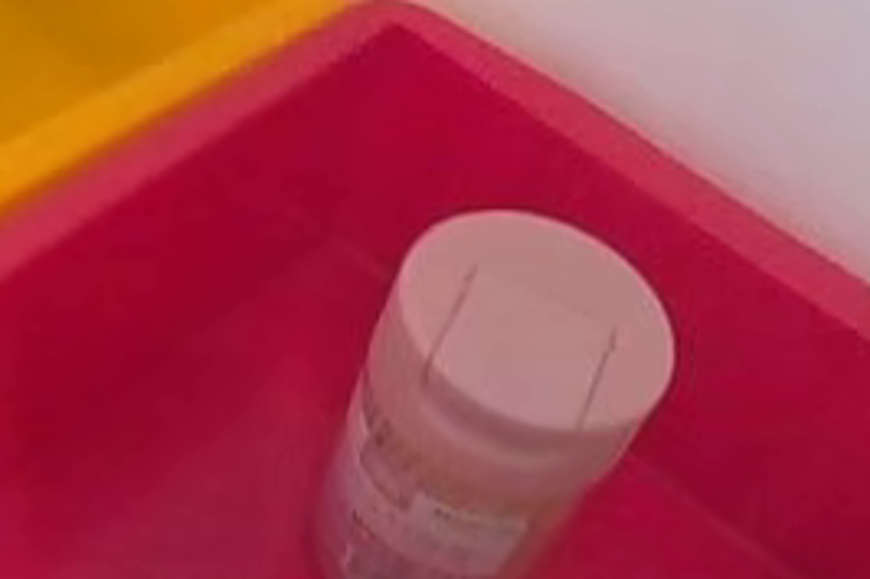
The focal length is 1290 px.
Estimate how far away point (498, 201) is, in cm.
29.3
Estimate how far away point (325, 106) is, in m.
0.280
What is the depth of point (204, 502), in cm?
27.8
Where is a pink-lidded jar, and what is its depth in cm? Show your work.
Pixel: (521, 354)
Edge pixels: (371, 357), (581, 497)
Span in pixels = sqrt((581 - 371)^2 + (497 - 357)^2) = 252 px
Real span: about 4.4 cm
Depth = focal length * real span / span in pixels = 1290 * 4.4 / 252 = 22.5 cm
